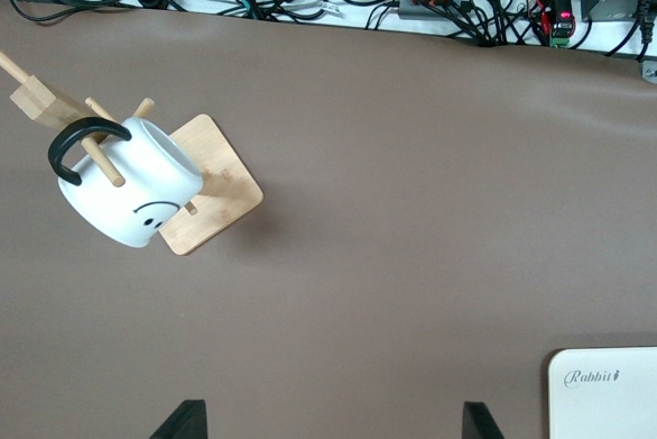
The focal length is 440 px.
Which way is the cup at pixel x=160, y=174 from the fingertips, left or right, and how far? Use cm. Round it. Number only. Use signs: + is right.
-16

How far does the arm still need to advance before the fingertips are even with the cup? Use cm. Round it. Number only.
22

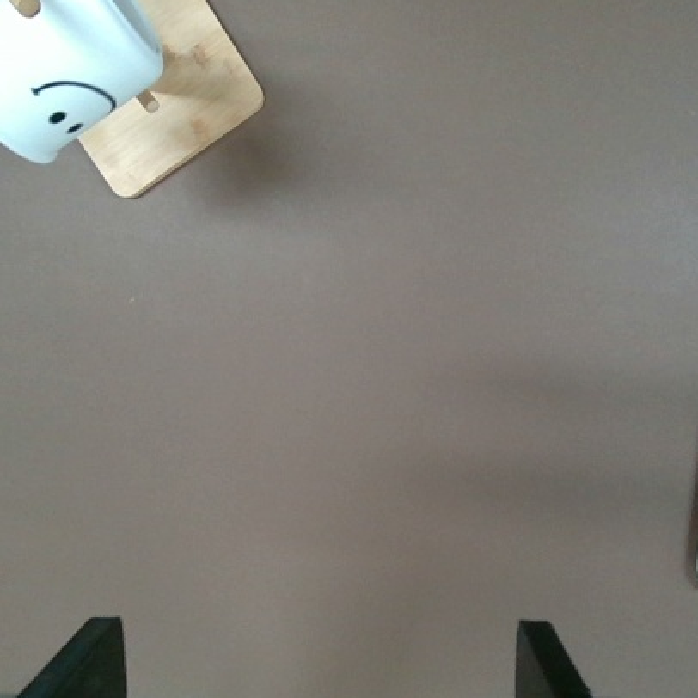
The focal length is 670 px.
Which way is the cup from the fingertips, left or right, and how far? Use cm. Round it. Number only. Use signs: + is right.
-14

How far does the arm still need to advance before the fingertips are even with the cup? Use cm. Round it. Number only.
17

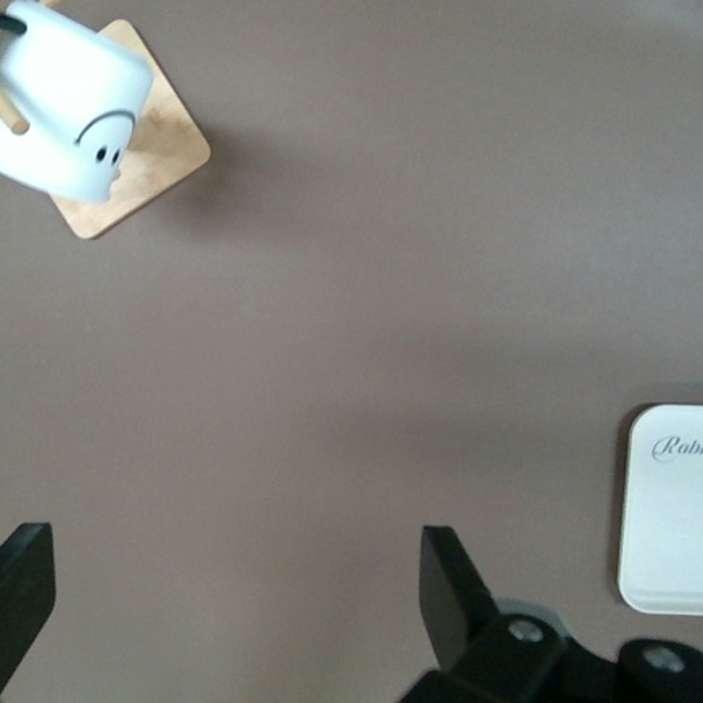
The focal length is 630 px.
Which way is the cup from the fingertips, left or right, and how far? Use cm. Round it. Number only. Positive means right.
-9

How far does the arm still need to advance before the fingertips are even with the cup? Use cm. Round it. Number only.
18

